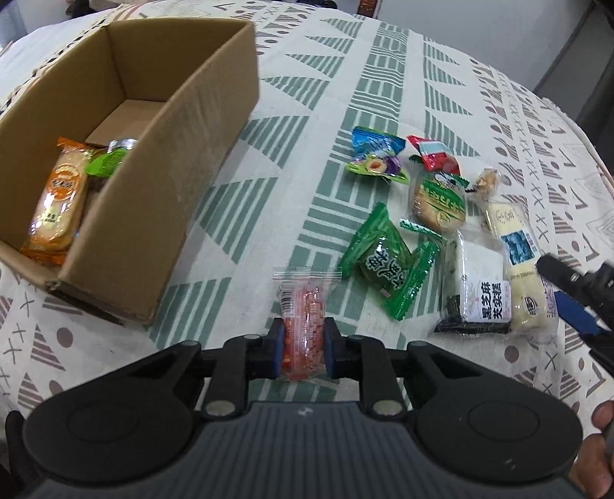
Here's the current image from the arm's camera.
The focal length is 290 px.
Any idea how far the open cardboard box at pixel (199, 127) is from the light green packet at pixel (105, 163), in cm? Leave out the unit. 9.2
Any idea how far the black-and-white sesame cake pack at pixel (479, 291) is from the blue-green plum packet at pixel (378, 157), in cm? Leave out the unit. 11.8
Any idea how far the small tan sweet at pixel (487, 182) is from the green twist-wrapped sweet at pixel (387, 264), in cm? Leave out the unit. 14.5
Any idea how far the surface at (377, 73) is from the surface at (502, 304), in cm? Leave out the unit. 29.7
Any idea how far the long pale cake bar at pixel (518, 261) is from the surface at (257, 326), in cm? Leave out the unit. 20.0
